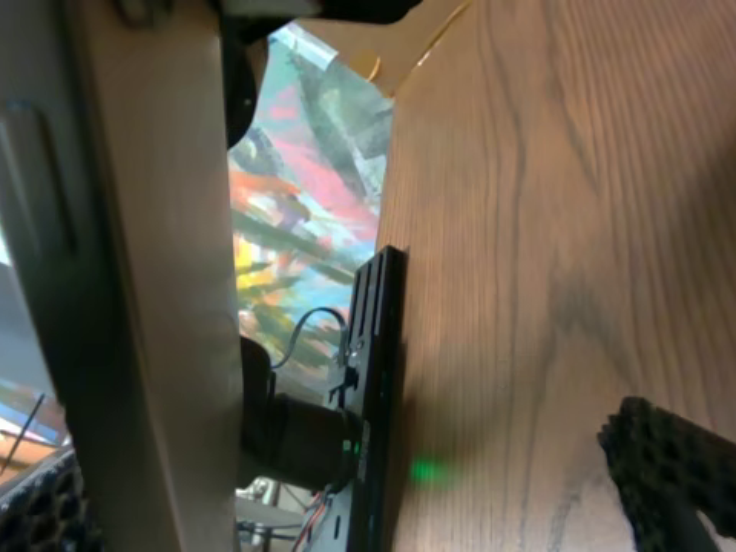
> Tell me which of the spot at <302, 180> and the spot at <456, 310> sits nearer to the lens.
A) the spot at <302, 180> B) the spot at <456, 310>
B
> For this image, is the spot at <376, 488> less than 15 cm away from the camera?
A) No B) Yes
A
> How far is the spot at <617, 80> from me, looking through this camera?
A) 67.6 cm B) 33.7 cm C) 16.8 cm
B
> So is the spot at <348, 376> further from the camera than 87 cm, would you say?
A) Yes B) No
B
